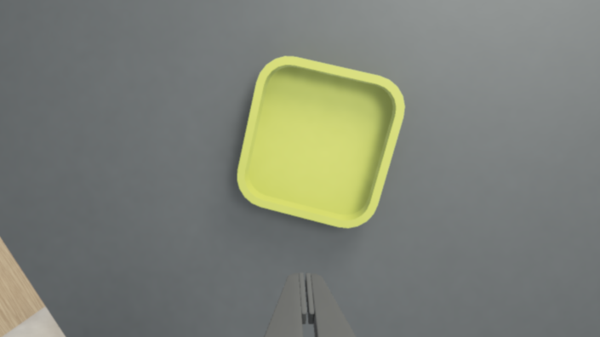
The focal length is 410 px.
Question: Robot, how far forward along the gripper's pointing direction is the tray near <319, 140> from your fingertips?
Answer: Approx. 8.2 in

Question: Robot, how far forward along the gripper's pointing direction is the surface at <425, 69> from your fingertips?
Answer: Approx. 8.6 in

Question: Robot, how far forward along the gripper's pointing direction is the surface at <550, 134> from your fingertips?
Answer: Approx. 7.5 in

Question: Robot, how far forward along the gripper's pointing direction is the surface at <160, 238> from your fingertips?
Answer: Approx. 7.8 in

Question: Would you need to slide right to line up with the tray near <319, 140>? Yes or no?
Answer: Yes

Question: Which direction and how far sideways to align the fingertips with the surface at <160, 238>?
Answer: Left by 4.5 in

